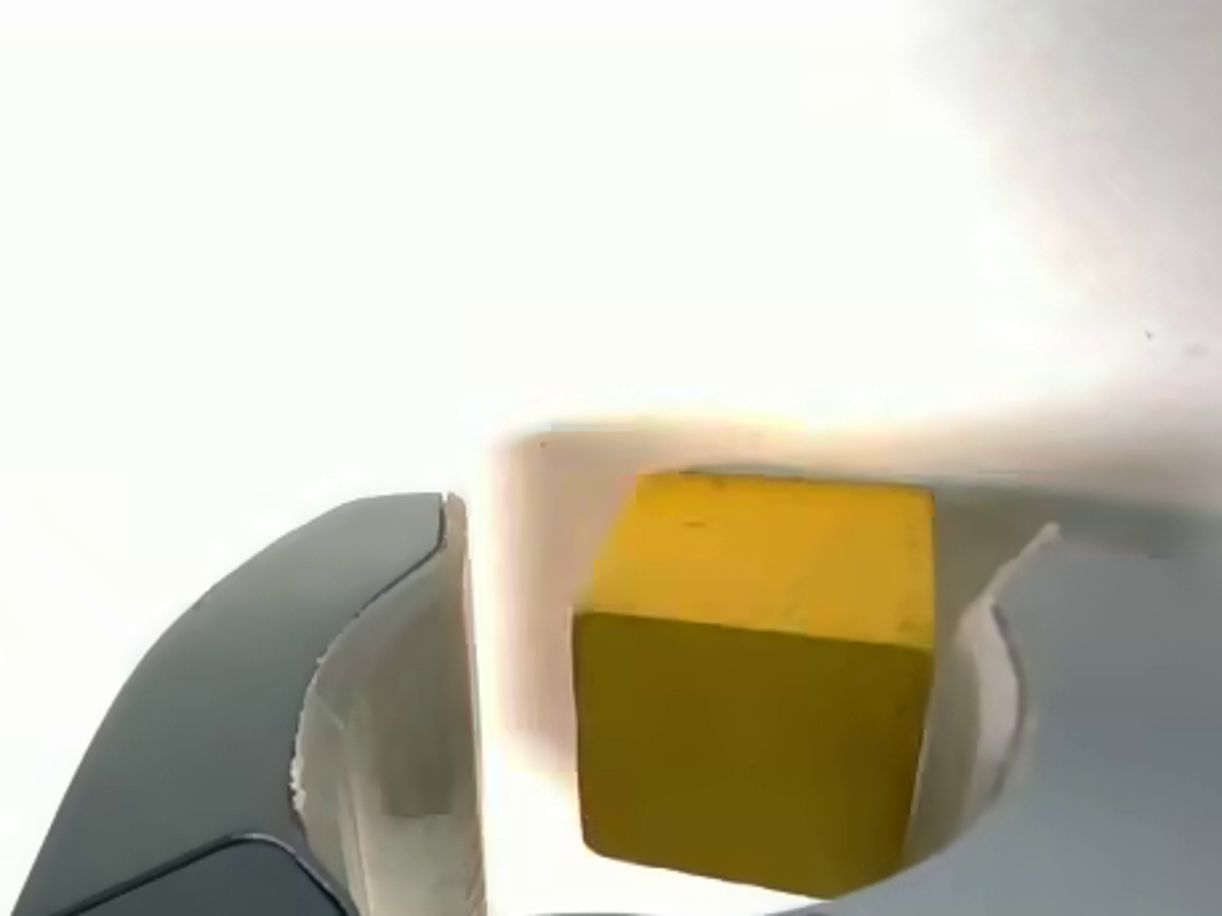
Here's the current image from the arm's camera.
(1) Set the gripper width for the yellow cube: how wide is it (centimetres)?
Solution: Around 3.8 cm across.
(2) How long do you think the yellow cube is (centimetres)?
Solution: Looks like 5.5 cm.
